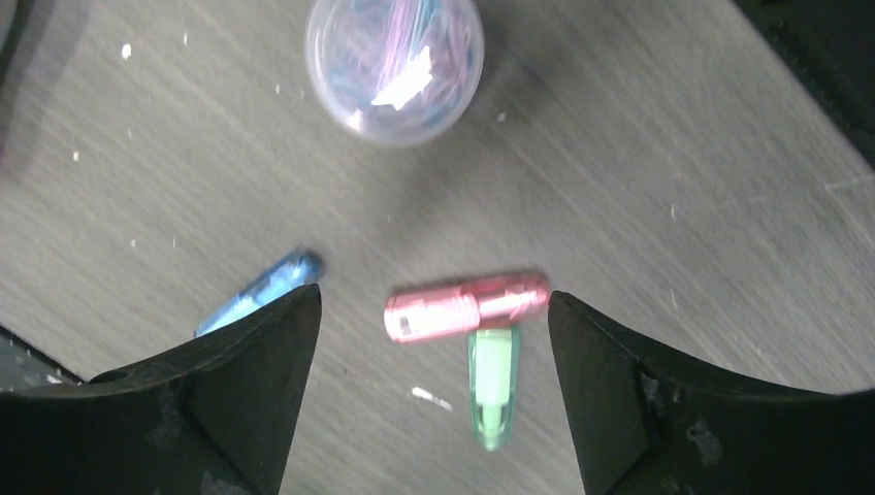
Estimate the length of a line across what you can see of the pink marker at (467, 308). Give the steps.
Real size ≈ 2.5 cm
Edges: (463, 282), (471, 330)
Size in the image = sqrt((471 - 463)^2 + (330 - 282)^2) = 49 px
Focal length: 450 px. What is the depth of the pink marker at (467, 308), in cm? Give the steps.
Distance = focal length * real size / size in the image = 450 * 2.5 / 49 = 23.0 cm
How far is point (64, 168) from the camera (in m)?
0.225
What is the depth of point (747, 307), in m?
0.233
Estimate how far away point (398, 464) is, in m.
0.288
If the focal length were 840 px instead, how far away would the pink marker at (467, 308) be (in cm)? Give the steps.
Distance = focal length * real size / size in the image = 840 * 2.5 / 49 = 42.9 cm
